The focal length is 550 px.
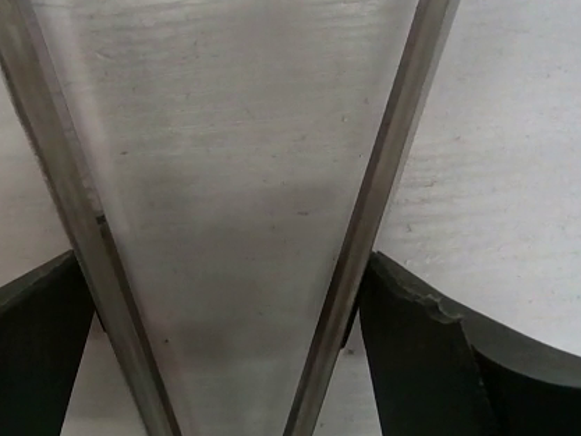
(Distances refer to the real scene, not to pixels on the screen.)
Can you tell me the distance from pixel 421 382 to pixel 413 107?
2.74 inches

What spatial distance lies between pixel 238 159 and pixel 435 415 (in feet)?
0.254

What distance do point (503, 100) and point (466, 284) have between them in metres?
0.051

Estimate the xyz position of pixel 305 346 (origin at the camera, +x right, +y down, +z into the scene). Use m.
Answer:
(0.004, 0.037, 0.161)

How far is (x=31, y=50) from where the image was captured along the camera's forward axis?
0.420ft

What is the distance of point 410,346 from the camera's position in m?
0.106

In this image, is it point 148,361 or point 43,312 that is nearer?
point 43,312

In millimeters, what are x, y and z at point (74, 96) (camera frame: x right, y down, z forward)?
(-54, -30, 132)

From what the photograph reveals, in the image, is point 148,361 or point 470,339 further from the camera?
point 148,361

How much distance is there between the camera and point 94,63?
13.0 centimetres

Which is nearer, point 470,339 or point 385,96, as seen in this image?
point 470,339

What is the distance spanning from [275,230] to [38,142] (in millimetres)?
66

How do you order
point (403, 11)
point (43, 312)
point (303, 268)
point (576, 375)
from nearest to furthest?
1. point (576, 375)
2. point (43, 312)
3. point (403, 11)
4. point (303, 268)

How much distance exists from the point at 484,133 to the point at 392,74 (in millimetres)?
29

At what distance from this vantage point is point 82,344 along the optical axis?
0.137 m

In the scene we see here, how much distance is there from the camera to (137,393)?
0.163 metres

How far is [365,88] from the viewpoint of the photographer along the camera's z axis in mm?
137

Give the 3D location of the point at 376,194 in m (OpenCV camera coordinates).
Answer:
(0.023, -0.006, 0.146)

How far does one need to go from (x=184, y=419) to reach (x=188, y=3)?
0.121 m

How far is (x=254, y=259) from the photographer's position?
0.494 feet

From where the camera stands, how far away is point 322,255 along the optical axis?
0.151 m

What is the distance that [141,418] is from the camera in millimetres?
166

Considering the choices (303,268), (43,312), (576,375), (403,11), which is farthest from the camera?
(303,268)
